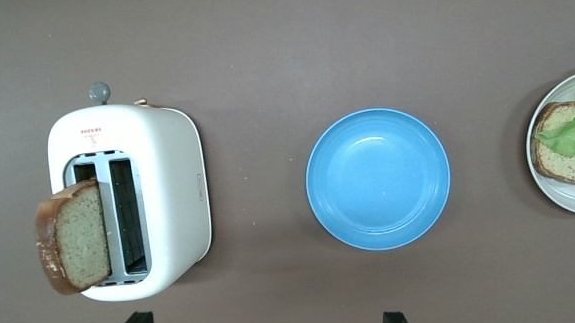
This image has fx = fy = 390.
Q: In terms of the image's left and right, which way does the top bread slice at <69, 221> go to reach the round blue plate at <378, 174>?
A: Right.
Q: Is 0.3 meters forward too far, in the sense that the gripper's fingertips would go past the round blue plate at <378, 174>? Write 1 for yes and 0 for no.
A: 0
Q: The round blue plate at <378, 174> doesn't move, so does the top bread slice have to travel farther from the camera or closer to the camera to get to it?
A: Farther.
